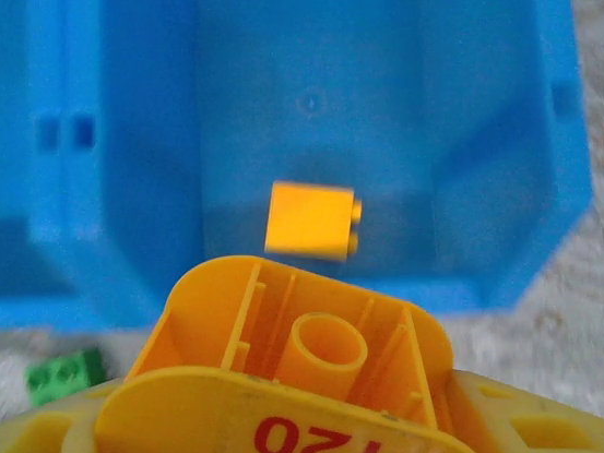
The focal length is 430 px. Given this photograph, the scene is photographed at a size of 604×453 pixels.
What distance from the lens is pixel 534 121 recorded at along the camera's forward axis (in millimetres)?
129

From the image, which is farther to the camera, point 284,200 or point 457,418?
point 284,200

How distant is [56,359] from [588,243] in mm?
285

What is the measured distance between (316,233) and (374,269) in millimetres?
48

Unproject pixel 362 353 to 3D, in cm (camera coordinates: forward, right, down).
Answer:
(7.1, 1.0, 2.1)

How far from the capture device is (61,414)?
6.6 cm

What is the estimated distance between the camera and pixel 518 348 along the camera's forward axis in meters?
0.22

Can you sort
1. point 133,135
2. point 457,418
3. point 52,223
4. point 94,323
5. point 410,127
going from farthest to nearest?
point 410,127 > point 94,323 > point 133,135 > point 52,223 > point 457,418

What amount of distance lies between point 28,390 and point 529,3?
0.27 m

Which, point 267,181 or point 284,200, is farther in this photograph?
point 267,181

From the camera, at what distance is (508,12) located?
141mm

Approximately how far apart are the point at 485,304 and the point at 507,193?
0.154ft

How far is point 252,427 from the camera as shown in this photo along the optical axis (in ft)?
0.17

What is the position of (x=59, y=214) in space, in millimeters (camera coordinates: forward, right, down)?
(123, -71, -4)

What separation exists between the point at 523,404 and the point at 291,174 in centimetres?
17.7

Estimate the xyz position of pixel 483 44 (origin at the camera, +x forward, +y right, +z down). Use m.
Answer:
(0.160, 0.068, -0.068)

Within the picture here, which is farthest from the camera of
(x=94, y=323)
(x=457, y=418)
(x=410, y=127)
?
(x=410, y=127)

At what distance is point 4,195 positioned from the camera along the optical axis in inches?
9.32

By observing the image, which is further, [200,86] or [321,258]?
[200,86]

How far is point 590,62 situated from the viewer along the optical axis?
0.781 ft

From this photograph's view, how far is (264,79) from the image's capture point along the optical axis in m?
0.24

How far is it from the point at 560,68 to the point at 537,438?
0.10 m

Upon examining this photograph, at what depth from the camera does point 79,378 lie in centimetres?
21.0
